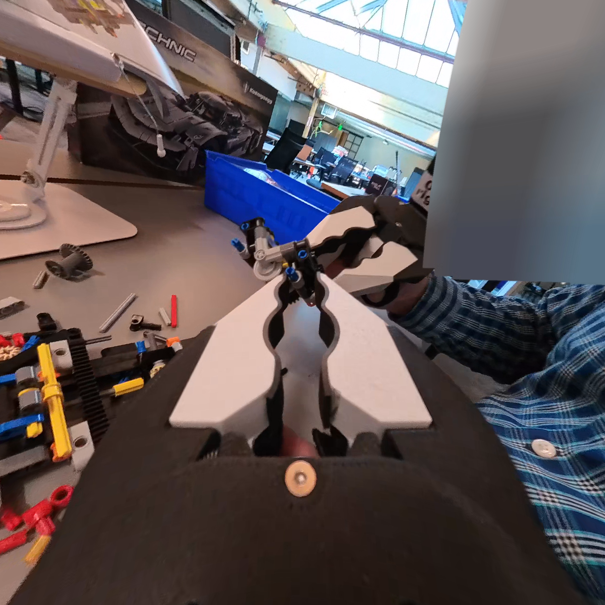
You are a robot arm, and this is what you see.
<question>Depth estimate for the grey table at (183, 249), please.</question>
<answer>35.9 cm.</answer>
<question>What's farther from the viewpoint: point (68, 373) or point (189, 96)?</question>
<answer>Point (189, 96).</answer>
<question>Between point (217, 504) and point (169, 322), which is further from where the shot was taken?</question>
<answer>Point (169, 322).</answer>
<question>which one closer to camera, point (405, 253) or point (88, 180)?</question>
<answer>Point (405, 253).</answer>
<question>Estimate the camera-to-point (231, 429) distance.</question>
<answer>6.3 cm.</answer>
